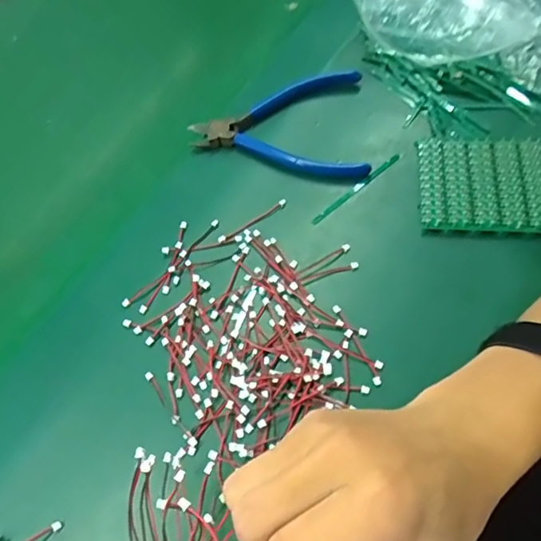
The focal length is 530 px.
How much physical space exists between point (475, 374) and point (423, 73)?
285 mm

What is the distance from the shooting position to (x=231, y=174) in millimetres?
413

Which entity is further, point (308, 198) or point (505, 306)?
point (308, 198)

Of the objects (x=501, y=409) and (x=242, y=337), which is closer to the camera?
(x=501, y=409)

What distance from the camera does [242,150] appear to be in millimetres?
423

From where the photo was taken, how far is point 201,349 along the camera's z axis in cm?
34.4

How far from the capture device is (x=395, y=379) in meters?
0.326

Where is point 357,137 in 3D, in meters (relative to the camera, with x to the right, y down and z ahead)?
(0.071, -0.108, 0.430)

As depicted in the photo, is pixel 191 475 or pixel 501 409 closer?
pixel 501 409

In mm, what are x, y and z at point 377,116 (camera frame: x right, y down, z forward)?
(89, -129, 441)

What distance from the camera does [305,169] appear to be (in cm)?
40.7

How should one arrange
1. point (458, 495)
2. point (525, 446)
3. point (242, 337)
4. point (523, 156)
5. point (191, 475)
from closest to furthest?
1. point (458, 495)
2. point (525, 446)
3. point (191, 475)
4. point (242, 337)
5. point (523, 156)

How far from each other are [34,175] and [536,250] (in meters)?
0.962

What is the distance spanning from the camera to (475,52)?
41.6cm

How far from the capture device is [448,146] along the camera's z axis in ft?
1.329

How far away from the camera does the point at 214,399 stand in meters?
0.327

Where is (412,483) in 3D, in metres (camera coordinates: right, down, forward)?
(0.051, 0.075, 0.188)

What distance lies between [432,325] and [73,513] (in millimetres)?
259

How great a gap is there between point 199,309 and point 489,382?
0.188m

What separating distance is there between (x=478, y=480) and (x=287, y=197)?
241 millimetres

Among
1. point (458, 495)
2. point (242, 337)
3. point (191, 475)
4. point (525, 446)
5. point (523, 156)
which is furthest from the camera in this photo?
point (523, 156)

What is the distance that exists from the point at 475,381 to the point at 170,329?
19.2 centimetres

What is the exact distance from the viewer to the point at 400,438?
0.211 meters
